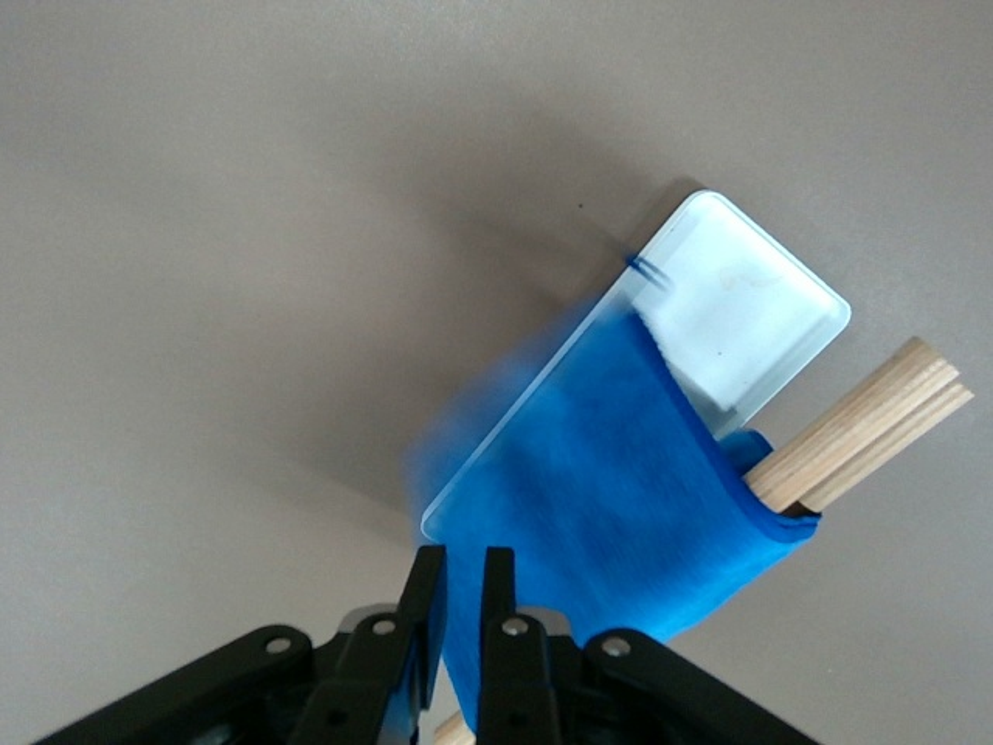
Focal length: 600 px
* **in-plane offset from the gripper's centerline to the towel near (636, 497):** Right by 0.061 m; up by 0.013 m.
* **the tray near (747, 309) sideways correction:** Right by 0.133 m.
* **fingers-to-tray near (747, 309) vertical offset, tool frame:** Up by 0.085 m.
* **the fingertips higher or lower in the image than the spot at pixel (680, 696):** Higher.
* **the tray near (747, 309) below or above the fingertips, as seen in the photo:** Above.
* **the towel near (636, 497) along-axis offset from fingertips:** 0.060 m.
